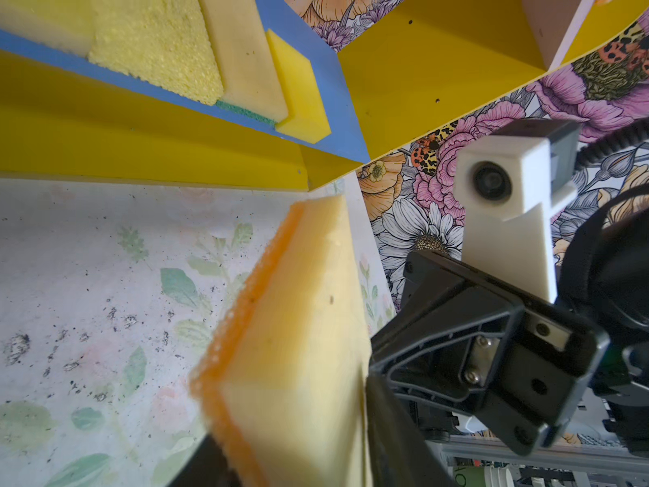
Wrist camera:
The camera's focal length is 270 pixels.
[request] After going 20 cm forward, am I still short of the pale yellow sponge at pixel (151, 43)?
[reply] Nope.
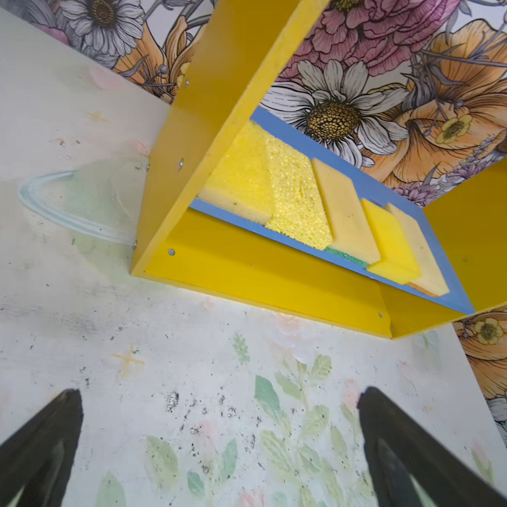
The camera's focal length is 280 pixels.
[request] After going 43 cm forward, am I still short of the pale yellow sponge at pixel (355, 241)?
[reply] Nope.
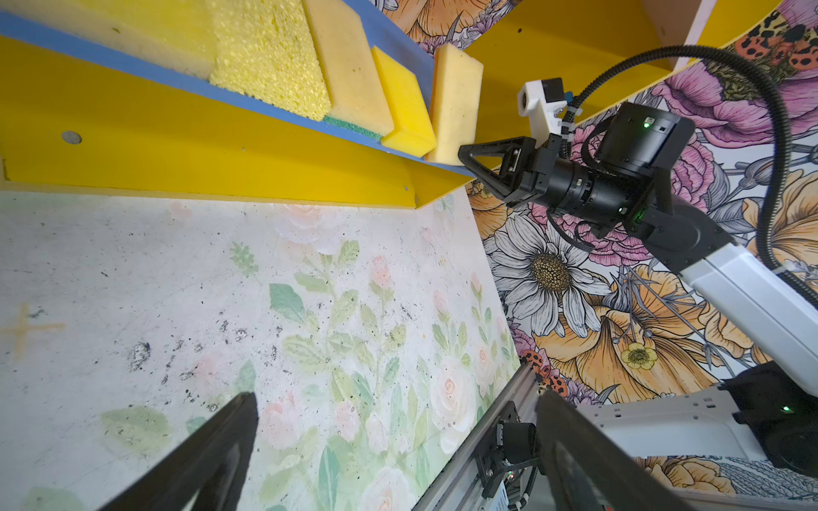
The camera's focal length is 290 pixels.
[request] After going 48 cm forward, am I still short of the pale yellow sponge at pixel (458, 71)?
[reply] Nope.
